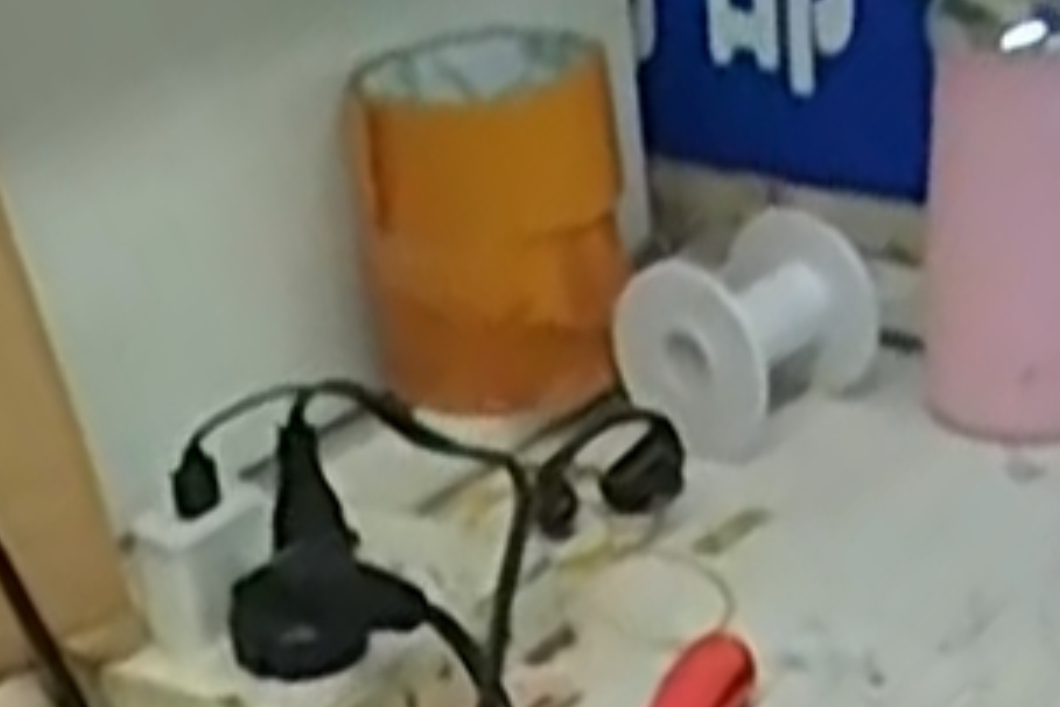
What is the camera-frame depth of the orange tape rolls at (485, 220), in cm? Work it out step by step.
Opposite edges: (488, 26), (488, 417)
True size across the line of sight ~ 13.2 cm
Apparent size = 417 - 26 = 391 px
Focal length ~ 2400 px
Distance = focal length * true size / apparent size = 2400 * 13.2 / 391 = 81.0 cm
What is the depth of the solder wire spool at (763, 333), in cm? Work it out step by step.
Opposite edges: (632, 403), (860, 255)
True size across the line of sight ~ 9.1 cm
Apparent size = sqrt((860 - 632)**2 + (403 - 255)**2) = 272 px
Distance = focal length * true size / apparent size = 2400 * 9.1 / 272 = 80.3 cm
